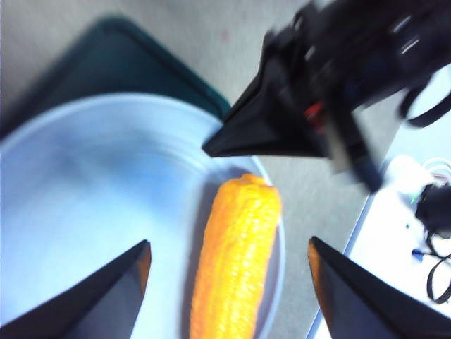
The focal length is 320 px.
How distant is the plate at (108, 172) from the gripper fingertips?
A. 3.6 inches
B. 6.5 inches
C. 20.8 inches
D. 11.6 inches
Answer: B. 6.5 inches
How far forward until the jaws are level with the corn?
A. 3.6 inches
B. 7.0 inches
Answer: A. 3.6 inches
Where does the corn sit laterally compared with the fingertips?
Answer: Right by 0.3 inches
